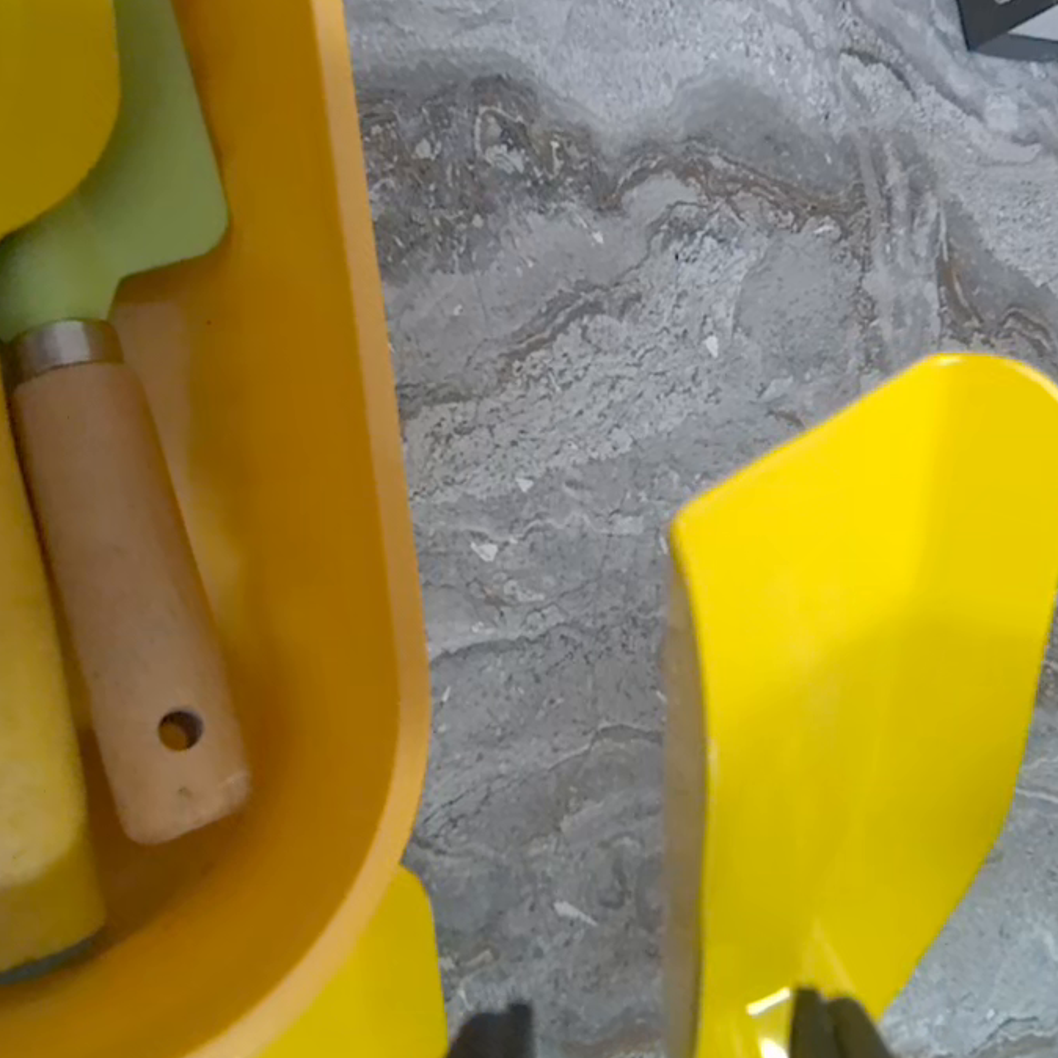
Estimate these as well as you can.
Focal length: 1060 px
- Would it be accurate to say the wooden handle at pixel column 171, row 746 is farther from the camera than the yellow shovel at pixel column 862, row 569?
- Yes
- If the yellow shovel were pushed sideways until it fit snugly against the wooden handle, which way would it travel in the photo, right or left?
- Left
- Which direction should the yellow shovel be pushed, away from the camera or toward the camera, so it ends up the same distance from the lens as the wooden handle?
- Away from the camera
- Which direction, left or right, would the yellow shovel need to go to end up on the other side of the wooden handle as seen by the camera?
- Left
